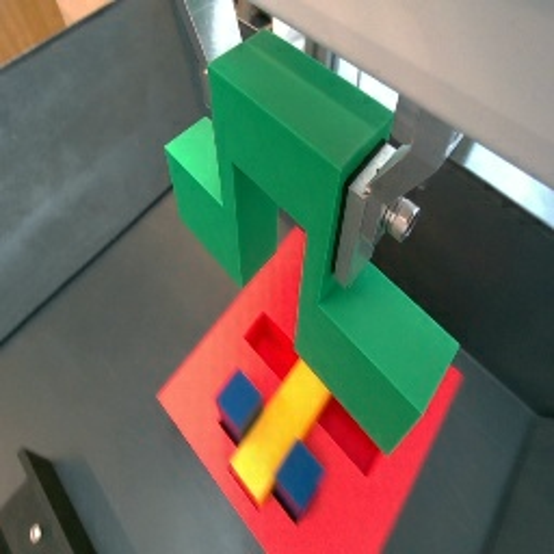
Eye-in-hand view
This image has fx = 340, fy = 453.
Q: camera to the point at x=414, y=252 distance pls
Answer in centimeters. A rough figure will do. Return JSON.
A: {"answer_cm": 42}
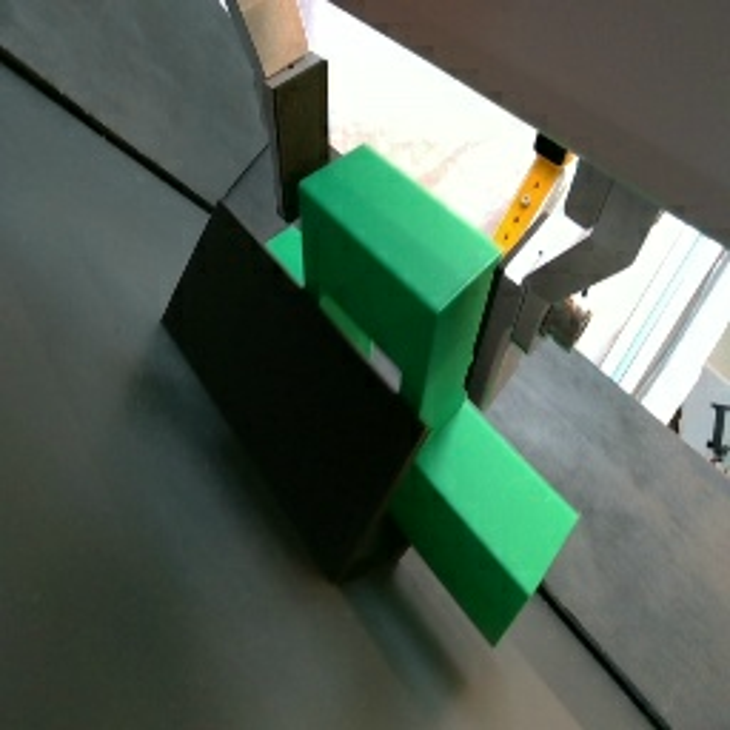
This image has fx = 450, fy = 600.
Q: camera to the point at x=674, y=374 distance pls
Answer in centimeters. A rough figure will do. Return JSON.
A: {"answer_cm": 49}
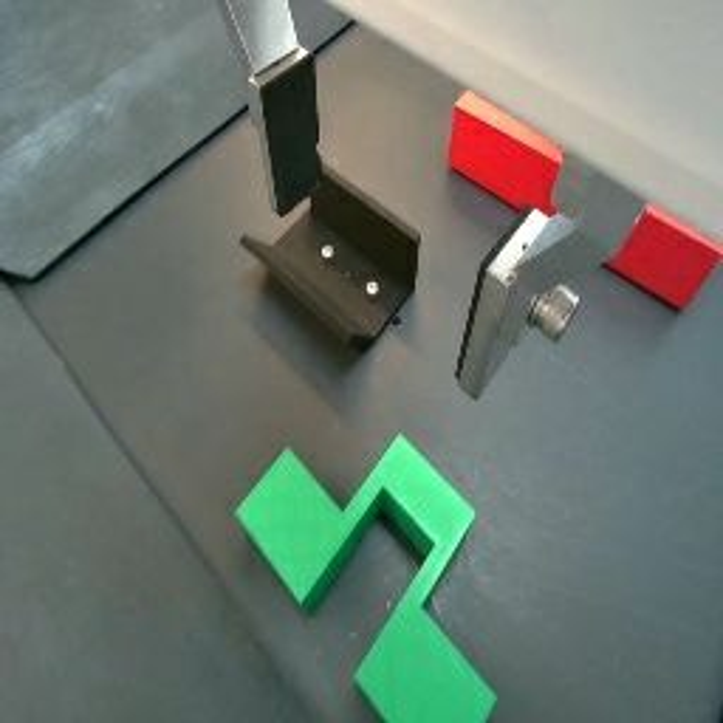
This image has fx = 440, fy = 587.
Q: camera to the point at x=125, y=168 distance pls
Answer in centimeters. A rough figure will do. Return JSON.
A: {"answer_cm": 43}
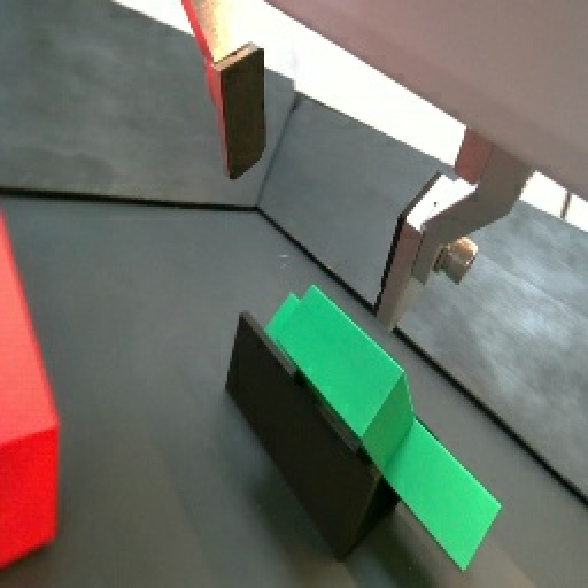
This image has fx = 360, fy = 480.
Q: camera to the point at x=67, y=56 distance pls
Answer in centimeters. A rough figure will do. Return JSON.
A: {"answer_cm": 42}
